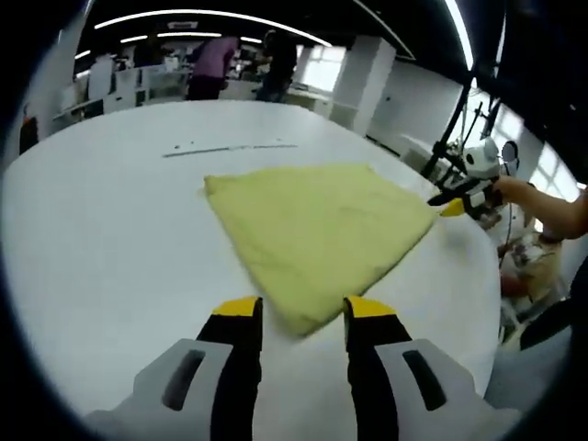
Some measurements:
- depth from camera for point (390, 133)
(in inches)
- 166.7 inches
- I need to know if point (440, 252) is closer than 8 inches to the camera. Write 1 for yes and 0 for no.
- 0
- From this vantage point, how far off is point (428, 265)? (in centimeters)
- 23.2 centimeters
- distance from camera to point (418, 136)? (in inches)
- 147.2 inches
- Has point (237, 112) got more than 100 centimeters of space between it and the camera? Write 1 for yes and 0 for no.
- 0
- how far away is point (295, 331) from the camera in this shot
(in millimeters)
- 128 millimeters
